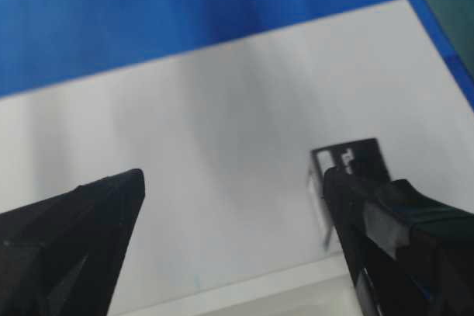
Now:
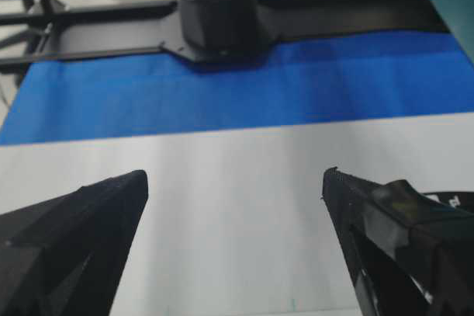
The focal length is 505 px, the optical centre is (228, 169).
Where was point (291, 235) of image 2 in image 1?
[191, 199]
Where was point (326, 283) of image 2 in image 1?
[232, 251]
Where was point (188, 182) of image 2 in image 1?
[72, 151]
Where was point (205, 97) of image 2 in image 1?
[82, 11]
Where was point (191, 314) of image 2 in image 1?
hidden
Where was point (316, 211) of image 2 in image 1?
[215, 164]
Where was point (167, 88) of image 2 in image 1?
[35, 4]
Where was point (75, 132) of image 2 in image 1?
out of view
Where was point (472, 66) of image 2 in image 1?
out of view
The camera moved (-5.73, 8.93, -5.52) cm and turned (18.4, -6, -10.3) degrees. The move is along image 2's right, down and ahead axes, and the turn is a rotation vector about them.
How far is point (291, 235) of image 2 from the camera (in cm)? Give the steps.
Match in image 1: (191, 199)
Lens distortion: small
Corrected for the turn = (191, 199) rotated by (-18.4, 6, 10.3) degrees = (223, 367)
Disparity in y = 367 - 235 = 132 px
Pixels from centre = 367 - 169 = 198 px
Depth = (focal length * move down - pixels from centre * move ahead) / disparity = (505 * 8.93 - 198 * (-5.52)) / 132 = (4509.65 - (-1092.96)) / 132 = 5602.61 / 132 = 42.4 cm
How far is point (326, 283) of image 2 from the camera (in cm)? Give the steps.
Match in image 1: (232, 251)
Lens distortion: small
Corrected for the turn = (232, 251) rotated by (-18.4, 6, 10.3) degrees = (256, 438)
Disparity in y = 438 - 283 = 155 px
Pixels from centre = 438 - 169 = 269 px
Depth = (focal length * move down - pixels from centre * move ahead) / disparity = (505 * 8.93 - 269 * (-5.52)) / 155 = (4509.65 - (-1484.88)) / 155 = 5994.53 / 155 = 38.7 cm
